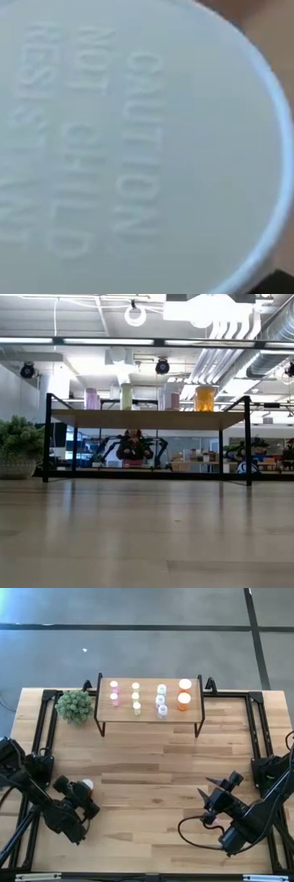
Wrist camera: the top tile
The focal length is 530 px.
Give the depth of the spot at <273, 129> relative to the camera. 0.066 m
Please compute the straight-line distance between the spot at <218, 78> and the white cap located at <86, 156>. 0.019 m
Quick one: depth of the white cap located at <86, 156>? 0.061 m
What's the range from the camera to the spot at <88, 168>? 0.061 m
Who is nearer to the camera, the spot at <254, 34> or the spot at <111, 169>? the spot at <111, 169>
